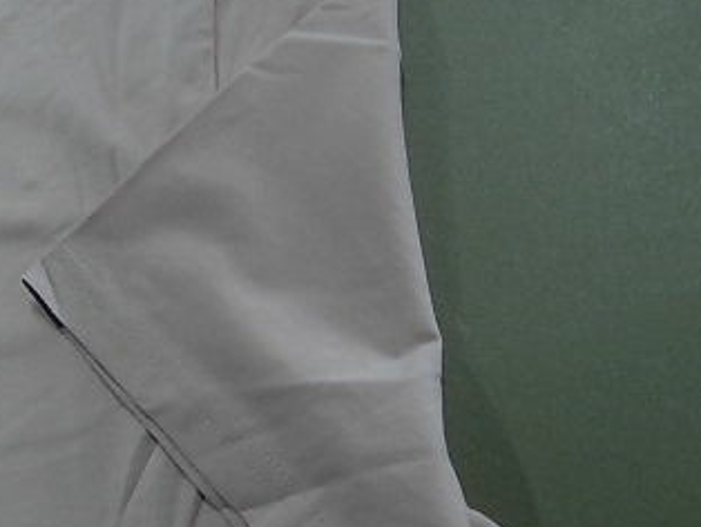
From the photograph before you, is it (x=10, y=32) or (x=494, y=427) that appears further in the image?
(x=10, y=32)

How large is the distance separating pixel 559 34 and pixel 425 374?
10.9cm

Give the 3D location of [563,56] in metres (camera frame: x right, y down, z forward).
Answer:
(0.061, -0.060, 0.312)

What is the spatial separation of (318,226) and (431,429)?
0.234 ft

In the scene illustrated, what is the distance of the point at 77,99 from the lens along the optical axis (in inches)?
13.78

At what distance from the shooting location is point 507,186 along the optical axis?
303 millimetres

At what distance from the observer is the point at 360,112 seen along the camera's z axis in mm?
316

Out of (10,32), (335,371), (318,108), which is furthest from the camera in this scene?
(10,32)

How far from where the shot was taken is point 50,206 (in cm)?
33.9

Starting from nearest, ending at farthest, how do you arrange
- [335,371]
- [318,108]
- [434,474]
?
[434,474], [335,371], [318,108]

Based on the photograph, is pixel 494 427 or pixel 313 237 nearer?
pixel 494 427

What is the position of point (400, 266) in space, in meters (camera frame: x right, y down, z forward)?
(0.014, 0.001, 0.298)

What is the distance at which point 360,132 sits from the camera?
1.031ft

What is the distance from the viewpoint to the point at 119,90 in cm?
34.6

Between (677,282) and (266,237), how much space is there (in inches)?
4.53

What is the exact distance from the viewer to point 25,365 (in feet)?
1.057

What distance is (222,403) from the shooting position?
0.297 meters

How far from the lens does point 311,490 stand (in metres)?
0.280

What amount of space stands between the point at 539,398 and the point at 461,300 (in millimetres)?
35

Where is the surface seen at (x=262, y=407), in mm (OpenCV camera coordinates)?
(-25, 41, 293)

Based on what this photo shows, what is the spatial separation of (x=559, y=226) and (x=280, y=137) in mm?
88

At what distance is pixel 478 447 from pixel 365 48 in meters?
0.127

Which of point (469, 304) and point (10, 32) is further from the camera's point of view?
point (10, 32)
